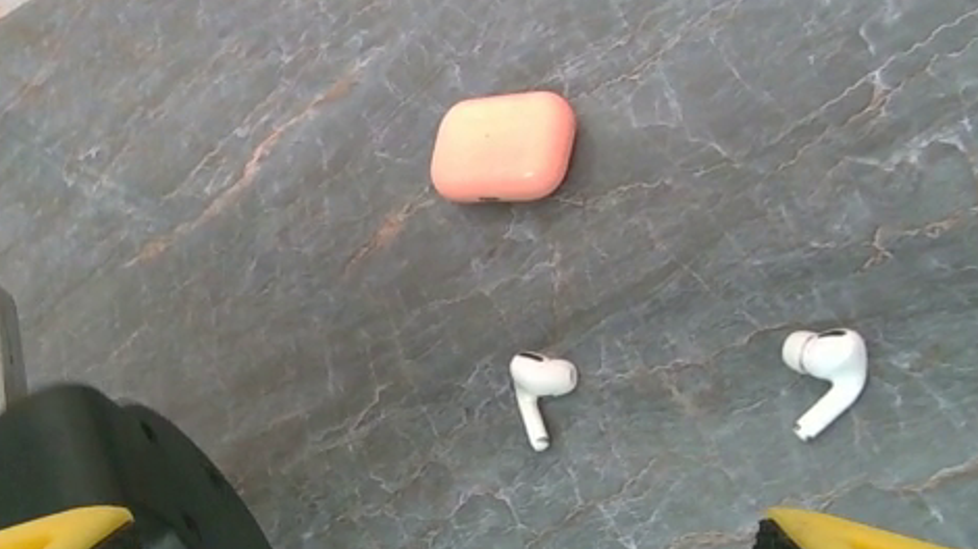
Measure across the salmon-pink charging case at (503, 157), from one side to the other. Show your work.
Physical size ~ 4.3 cm
Edges: (503, 96), (503, 200)
Apparent size = 200 - 96 = 104 px
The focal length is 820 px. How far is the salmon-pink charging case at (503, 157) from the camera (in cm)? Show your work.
Depth = focal length * physical size / apparent size = 820 * 4.3 / 104 = 33.9 cm
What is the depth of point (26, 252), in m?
0.528
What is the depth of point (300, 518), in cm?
32.0
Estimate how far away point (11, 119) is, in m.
0.626
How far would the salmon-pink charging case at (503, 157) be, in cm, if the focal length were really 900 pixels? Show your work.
Depth = focal length * physical size / apparent size = 900 * 4.3 / 104 = 37.2 cm
